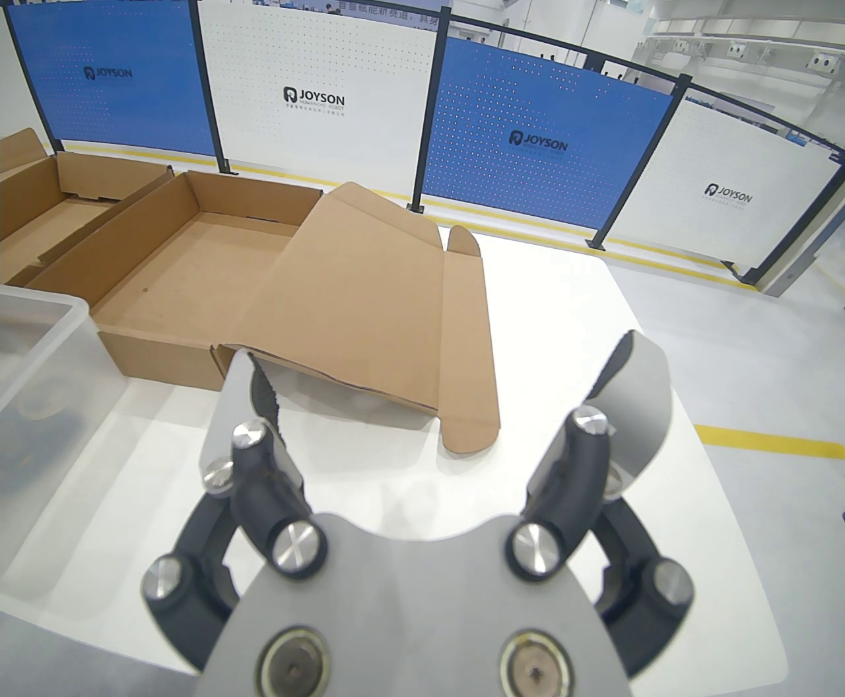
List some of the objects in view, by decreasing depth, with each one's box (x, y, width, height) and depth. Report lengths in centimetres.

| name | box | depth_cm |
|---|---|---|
| white partition panel | [610, 100, 228, 167] | 203.8 |
| blue partition panel | [423, 38, 247, 190] | 201.6 |
| white partition panel | [199, 2, 237, 193] | 198.7 |
| open cardboard box | [29, 172, 470, 281] | 36.1 |

